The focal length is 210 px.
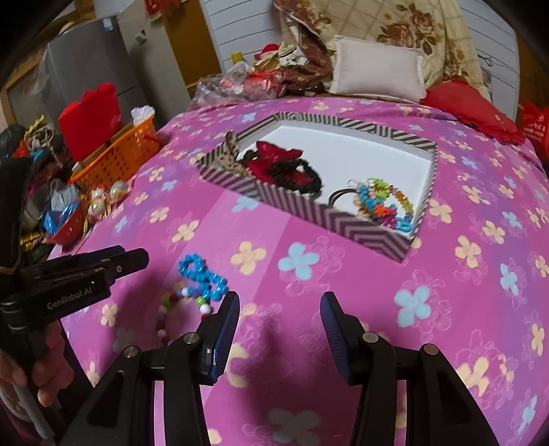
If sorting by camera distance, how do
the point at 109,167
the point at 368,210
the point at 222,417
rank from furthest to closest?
the point at 109,167
the point at 368,210
the point at 222,417

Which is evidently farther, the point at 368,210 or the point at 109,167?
the point at 109,167

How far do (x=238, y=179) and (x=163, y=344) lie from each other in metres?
0.21

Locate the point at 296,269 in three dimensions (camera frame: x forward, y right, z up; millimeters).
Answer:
(196, 19, -24)

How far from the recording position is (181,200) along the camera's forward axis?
316 millimetres

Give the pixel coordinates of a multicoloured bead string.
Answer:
[178,302]

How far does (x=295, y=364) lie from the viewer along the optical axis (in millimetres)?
143

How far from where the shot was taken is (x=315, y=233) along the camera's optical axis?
219mm

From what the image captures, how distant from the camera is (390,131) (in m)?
0.28

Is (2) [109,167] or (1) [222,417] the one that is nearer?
(1) [222,417]

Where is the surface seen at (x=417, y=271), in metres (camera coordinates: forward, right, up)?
(0.166, 0.131, -0.026)

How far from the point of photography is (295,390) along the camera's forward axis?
130 millimetres

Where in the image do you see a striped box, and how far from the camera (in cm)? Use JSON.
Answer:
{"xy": [302, 206], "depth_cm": 21.3}

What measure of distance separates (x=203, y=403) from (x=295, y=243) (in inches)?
6.92

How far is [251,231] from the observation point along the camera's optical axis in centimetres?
23.9

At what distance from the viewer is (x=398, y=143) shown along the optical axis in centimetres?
28.0

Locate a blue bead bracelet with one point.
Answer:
[202,274]

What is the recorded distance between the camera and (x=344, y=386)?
124 millimetres

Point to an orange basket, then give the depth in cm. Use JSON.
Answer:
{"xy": [127, 151], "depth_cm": 44.4}

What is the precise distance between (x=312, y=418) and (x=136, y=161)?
0.68 metres

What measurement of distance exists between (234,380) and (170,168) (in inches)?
16.55
